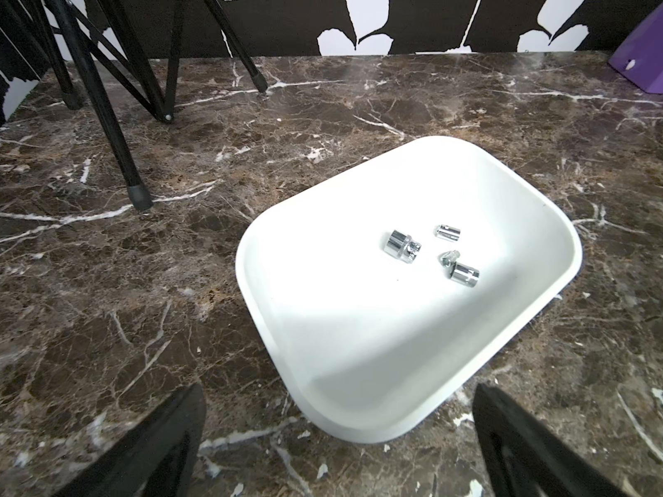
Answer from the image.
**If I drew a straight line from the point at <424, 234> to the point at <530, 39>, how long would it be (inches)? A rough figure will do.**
20

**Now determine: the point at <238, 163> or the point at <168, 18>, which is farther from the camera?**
point at <168, 18>

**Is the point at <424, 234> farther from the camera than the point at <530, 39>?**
No

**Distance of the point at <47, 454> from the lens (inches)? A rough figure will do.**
8

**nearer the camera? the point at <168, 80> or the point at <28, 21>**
point at <168, 80>

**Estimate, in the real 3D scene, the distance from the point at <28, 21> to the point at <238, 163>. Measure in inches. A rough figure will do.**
17

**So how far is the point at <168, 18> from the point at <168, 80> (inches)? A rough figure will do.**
8

